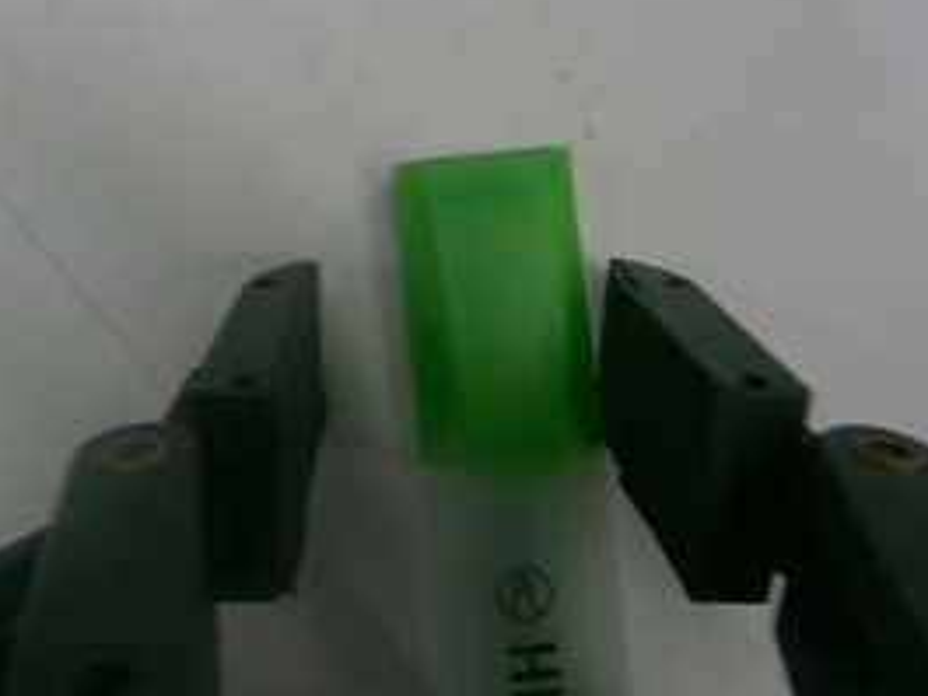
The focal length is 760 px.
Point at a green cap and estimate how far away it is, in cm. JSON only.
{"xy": [485, 204], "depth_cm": 9.5}
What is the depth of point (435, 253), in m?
0.10
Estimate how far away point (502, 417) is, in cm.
9.4
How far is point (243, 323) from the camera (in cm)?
8.0
